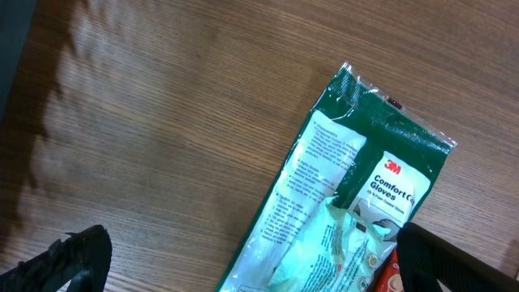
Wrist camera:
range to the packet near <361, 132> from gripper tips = 16.6 cm
